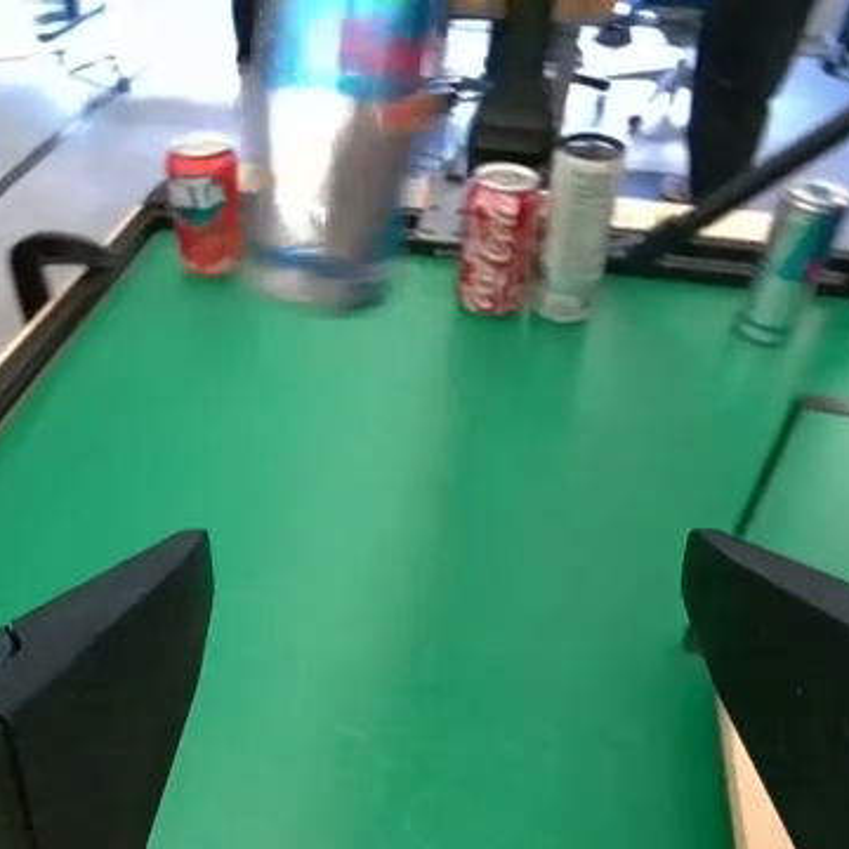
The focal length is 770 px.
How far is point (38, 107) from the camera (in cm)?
345.0
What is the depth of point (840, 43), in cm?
366.9
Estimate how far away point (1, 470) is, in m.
0.536
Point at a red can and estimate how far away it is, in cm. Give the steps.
Position in the image: (201, 156)
Edges: (198, 136), (213, 275)
Size in the image = sqrt((213 - 198)**2 + (275 - 136)**2) = 140 px
True size ~ 12.4 cm
Depth = focal length * true size / size in the image = 770 * 12.4 / 140 = 68.2 cm
